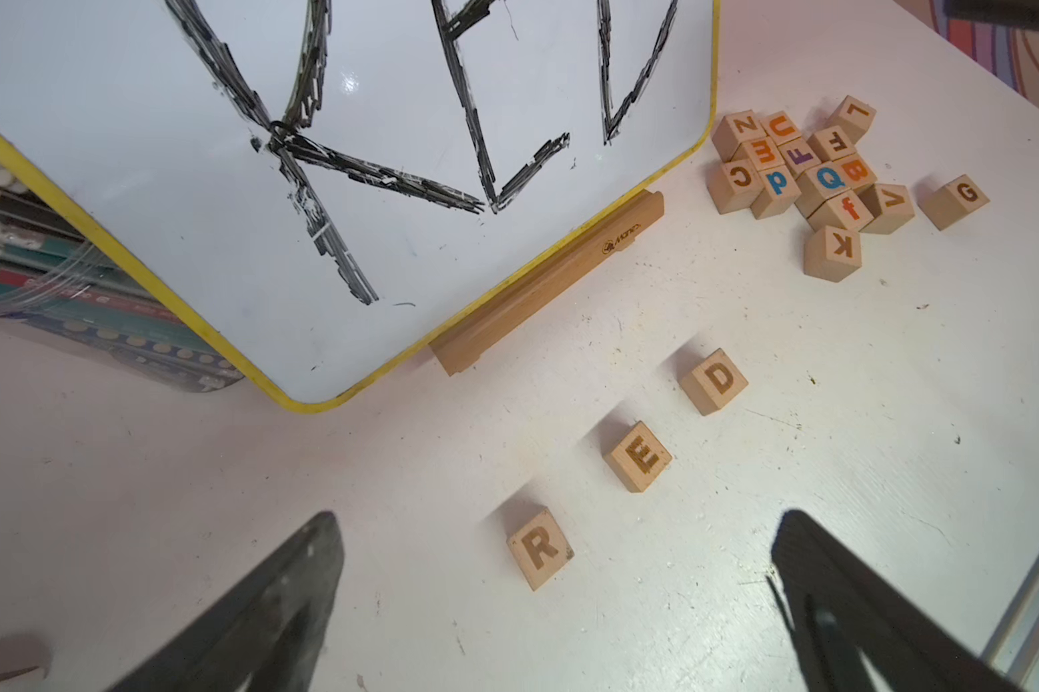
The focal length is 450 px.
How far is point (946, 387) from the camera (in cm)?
34.9
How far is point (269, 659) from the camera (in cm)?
7.9
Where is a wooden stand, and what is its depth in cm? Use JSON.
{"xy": [459, 346], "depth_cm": 27.7}
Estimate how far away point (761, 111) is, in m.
0.446
